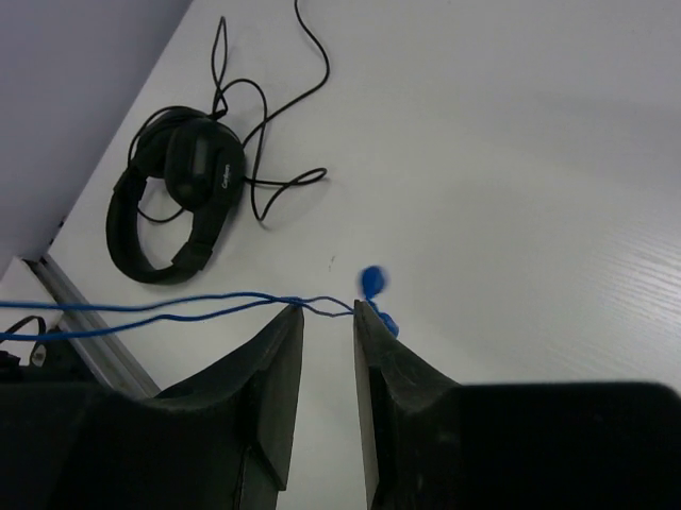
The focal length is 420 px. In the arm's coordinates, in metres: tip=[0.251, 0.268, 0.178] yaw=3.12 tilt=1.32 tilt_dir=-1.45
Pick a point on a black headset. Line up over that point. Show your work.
Black headset: pixel (189, 151)
Where the gripper would land: (450, 370)
Gap right in the picture: about -0.186 m
Gap up in the picture: about 0.191 m
Picture right, in the arm's axes = (cos(yaw), sin(yaw)) = (cos(3.12), sin(3.12)) = (-1.000, 0.022)
Picture up, in the arm's axes = (-sin(yaw), cos(yaw)) = (-0.022, -1.000)
Move = gap right * picture right + gap up * picture up = -0.186 * (-1.000, 0.022) + 0.191 * (-0.022, -1.000) = (0.182, -0.195) m
Target = tip + move = (0.251, 0.268) + (0.182, -0.195) = (0.433, 0.073) m
Length of the move = sqrt(0.182^2 + (-0.195)^2) = 0.267 m
Lined up before moving (within 0.02 m)? 0.267 >= 0.02, so no
